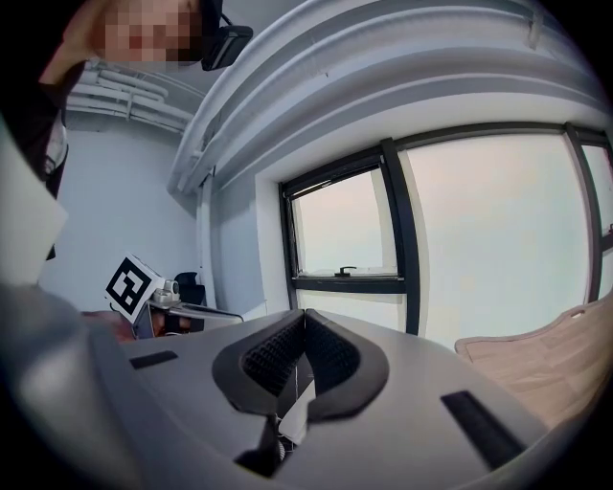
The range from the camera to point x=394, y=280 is 31 in.
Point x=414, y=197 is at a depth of 29 in.
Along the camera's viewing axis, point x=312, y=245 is 46 in out.
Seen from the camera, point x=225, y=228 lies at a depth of 54 in.
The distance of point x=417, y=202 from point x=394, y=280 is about 20 in.
